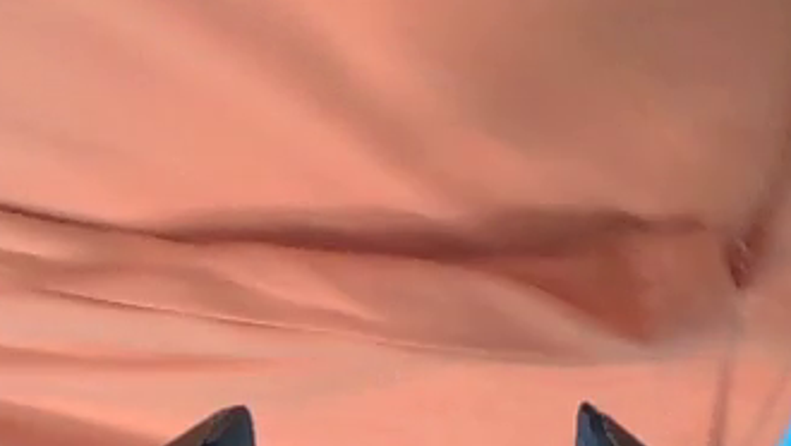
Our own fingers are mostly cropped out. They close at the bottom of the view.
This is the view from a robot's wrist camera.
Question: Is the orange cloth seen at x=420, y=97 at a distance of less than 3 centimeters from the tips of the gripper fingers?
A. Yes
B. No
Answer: B

